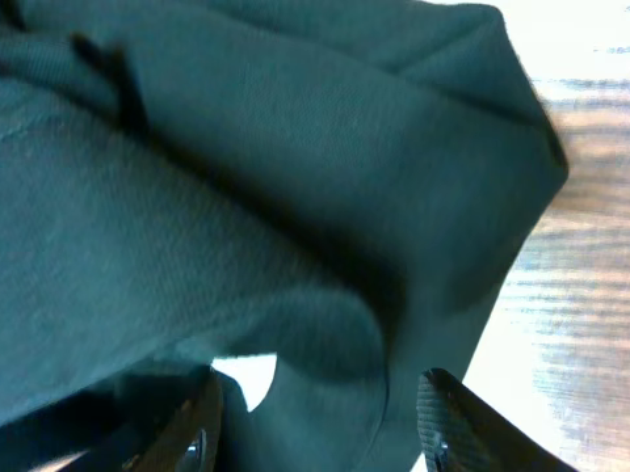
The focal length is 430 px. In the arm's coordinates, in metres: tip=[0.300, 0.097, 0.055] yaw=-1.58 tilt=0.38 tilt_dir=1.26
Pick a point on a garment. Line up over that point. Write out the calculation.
Garment: at (226, 177)
Spot straight below the gripper: (373, 297)
Error right in the image ≈ -0.053 m
Error up in the image ≈ 0.036 m
Image right, in the arm's axes = (cos(yaw), sin(yaw)) = (cos(-1.58), sin(-1.58)) = (-0.009, -1.000)
Image up, in the arm's axes = (-sin(yaw), cos(yaw)) = (1.000, -0.009)
Move = error right × image right + error up × image up = -0.053 × (-0.009, -1.000) + 0.036 × (1.000, -0.009) = (0.036, 0.053) m
New position = tip + move = (0.300, 0.097) + (0.036, 0.053) = (0.336, 0.150) m
Length of the move = √(0.036² + 0.053²) = 0.064 m
Lined up before the move (within 0.02 m)? 0.064 ≥ 0.02, so no
